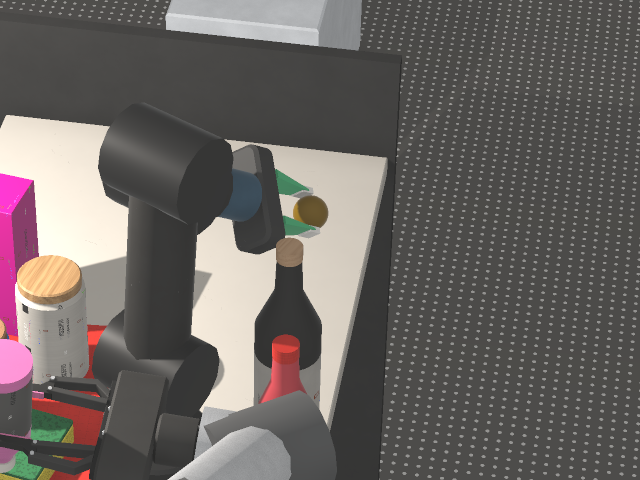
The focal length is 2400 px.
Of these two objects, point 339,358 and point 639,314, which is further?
point 639,314

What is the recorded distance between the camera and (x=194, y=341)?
2672 mm

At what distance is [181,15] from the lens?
415.7 centimetres

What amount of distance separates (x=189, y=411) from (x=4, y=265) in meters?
0.334

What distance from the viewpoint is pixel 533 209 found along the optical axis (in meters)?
4.471

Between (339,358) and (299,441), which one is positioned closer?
(299,441)

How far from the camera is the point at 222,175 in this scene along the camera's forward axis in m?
2.554

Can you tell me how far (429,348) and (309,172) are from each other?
3.301 ft

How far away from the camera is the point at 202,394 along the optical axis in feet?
8.899

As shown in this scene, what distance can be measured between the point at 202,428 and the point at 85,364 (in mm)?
431

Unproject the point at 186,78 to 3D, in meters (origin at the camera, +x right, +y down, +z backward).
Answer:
(-0.179, -0.216, -3.217)

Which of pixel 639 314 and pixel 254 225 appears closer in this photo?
pixel 254 225

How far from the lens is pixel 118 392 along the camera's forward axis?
2530 mm

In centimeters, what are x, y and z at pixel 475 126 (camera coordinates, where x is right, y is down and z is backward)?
(30.2, -22.1, -466.8)

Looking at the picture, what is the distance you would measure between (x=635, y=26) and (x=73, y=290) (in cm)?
240.1

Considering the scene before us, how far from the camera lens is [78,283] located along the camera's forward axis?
2.801 metres

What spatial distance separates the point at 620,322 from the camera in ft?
13.875
